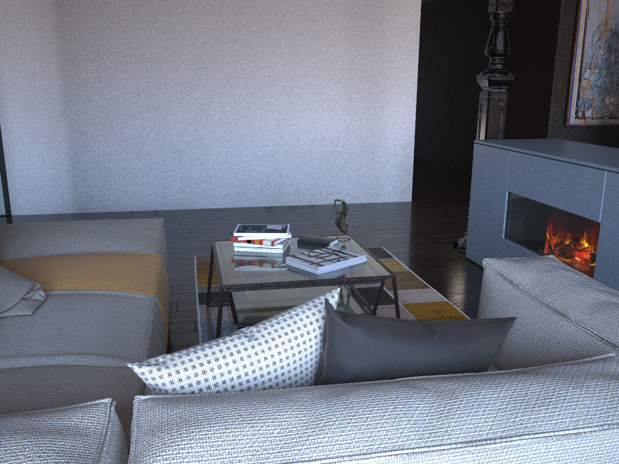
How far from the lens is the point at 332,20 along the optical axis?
585 centimetres

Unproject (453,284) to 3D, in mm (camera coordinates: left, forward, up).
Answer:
(-899, 3795, -326)

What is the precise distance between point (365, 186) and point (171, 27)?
7.94 feet

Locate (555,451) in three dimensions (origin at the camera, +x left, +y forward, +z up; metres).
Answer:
(-0.42, 1.03, -0.37)

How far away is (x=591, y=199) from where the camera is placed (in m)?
2.97

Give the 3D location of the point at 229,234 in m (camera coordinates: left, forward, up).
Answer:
(0.66, 5.02, -0.02)

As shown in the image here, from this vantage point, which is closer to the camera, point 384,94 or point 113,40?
point 113,40

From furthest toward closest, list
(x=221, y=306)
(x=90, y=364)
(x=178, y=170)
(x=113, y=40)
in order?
(x=178, y=170), (x=113, y=40), (x=221, y=306), (x=90, y=364)

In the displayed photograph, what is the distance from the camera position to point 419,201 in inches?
254

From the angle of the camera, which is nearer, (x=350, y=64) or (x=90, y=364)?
(x=90, y=364)

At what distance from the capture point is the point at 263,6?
5697mm

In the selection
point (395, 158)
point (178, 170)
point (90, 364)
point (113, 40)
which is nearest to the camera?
point (90, 364)

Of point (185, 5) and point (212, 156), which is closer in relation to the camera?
point (185, 5)

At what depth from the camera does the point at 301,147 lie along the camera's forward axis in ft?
19.9

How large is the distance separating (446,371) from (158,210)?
5.00m

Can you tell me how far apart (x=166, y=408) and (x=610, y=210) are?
8.10 feet

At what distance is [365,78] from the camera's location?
6.04 m

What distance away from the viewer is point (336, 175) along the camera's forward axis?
6221 millimetres

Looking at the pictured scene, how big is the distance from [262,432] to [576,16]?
651 centimetres

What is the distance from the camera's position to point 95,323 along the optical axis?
6.85 ft

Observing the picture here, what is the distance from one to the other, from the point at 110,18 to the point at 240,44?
1.17 meters

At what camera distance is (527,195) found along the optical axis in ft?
11.6

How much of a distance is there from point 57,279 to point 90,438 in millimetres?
1693
